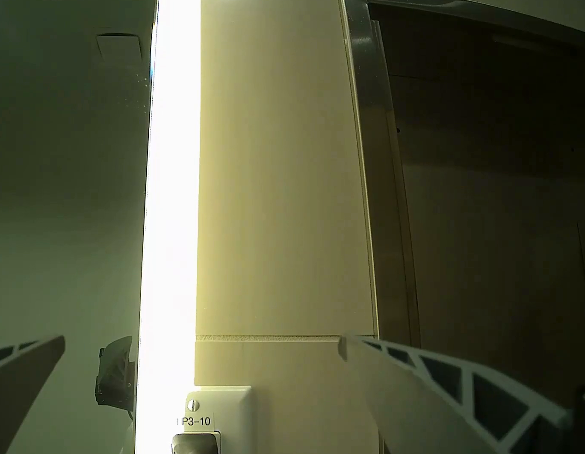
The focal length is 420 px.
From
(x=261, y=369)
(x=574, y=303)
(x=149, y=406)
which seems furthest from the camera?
(x=574, y=303)

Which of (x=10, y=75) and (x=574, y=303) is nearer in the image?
(x=574, y=303)

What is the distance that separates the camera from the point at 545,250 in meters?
0.47

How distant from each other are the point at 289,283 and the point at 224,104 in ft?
0.46

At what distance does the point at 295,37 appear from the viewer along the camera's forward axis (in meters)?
0.34

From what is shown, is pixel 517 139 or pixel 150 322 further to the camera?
pixel 517 139

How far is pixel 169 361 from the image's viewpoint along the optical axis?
0.25 m

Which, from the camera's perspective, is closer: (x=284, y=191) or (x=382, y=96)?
(x=284, y=191)

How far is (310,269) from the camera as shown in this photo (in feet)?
0.96

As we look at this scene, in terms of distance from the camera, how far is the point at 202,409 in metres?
0.24

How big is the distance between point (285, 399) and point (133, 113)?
1522 mm

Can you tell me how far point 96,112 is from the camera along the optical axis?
1.50 m

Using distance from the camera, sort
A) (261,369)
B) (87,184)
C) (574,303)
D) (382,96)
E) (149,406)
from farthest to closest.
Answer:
(87,184), (574,303), (382,96), (261,369), (149,406)

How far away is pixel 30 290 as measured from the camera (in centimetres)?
123.9

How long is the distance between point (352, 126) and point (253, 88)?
81 mm

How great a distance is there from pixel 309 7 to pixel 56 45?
1694 mm

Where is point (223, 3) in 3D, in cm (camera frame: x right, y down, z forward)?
(-5.1, -18.7, 33.2)

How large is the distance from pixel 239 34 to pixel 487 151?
308 mm

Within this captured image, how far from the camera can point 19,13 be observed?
5.024 ft

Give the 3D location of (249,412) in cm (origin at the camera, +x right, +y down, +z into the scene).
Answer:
(-2.3, 11.5, 25.3)

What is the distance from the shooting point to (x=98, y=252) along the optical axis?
1.35 metres

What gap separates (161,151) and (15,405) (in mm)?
231

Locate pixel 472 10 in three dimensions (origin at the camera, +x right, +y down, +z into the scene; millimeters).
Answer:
(175, -203, 396)
